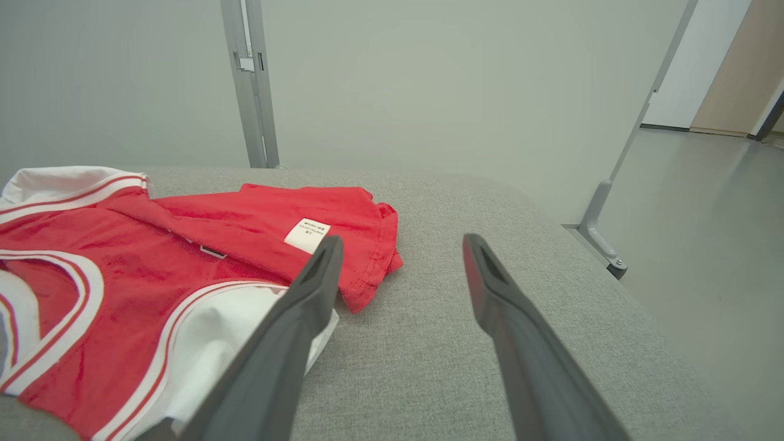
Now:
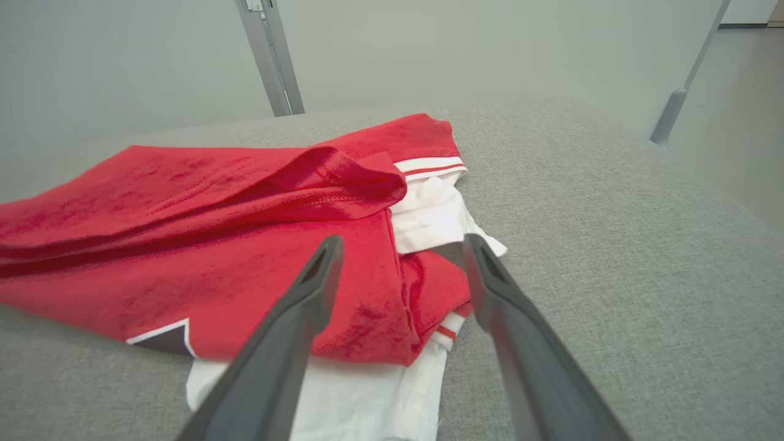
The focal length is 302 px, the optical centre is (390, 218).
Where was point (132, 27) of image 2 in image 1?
[127, 66]
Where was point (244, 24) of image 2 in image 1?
[235, 80]
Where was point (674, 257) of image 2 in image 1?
[554, 327]
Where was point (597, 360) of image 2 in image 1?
[480, 406]
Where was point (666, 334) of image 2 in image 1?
hidden
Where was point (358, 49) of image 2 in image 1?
[335, 116]
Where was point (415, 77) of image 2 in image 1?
[383, 145]
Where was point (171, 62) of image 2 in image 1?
[158, 101]
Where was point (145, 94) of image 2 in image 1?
[125, 125]
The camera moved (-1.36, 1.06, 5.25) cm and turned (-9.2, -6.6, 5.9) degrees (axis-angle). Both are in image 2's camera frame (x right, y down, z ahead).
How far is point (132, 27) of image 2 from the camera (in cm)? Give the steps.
Match in image 1: (127, 66)
Lens distortion: too large to triangulate
Estimated depth ≈ 55.2 cm
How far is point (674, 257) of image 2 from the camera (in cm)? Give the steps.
Match in image 1: (554, 327)
Lens distortion: too large to triangulate
Estimated depth ≈ 19.5 cm
